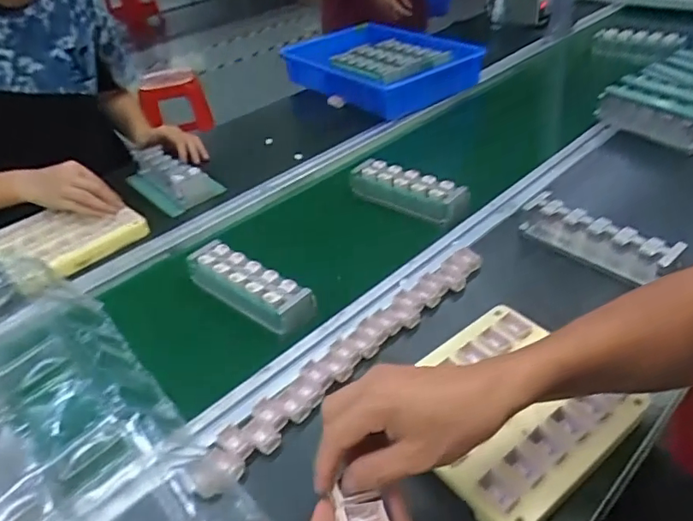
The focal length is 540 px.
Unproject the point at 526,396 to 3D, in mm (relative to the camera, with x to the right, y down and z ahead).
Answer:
(126, 95, 378)

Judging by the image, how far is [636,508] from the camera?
519 mm

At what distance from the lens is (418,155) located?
1.207 meters

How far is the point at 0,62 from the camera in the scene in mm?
953

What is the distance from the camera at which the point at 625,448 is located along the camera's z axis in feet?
1.624

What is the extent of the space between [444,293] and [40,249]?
1.965 feet

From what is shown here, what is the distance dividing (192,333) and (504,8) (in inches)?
48.42

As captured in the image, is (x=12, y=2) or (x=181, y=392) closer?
(x=181, y=392)

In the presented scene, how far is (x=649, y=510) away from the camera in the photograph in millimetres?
513

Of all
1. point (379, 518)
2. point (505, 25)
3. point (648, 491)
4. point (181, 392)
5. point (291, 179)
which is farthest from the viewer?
point (505, 25)

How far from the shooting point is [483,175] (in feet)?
4.471

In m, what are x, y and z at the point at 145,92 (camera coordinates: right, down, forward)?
(-0.923, -0.770, 2.493)

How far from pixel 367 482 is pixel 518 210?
0.552 meters

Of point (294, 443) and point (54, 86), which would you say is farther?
point (54, 86)

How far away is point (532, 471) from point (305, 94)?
99.2cm

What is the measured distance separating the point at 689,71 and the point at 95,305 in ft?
3.757

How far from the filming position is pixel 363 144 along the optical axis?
1.069 metres

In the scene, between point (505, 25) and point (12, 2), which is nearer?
point (12, 2)

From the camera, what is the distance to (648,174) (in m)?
0.883

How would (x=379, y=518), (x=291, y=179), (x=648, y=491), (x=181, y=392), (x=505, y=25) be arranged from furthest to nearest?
(x=505, y=25), (x=291, y=179), (x=181, y=392), (x=648, y=491), (x=379, y=518)

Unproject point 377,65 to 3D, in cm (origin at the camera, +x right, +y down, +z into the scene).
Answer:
(6.5, -40.5, 112.6)

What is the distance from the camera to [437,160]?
125.2 cm

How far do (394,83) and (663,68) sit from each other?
52.6cm
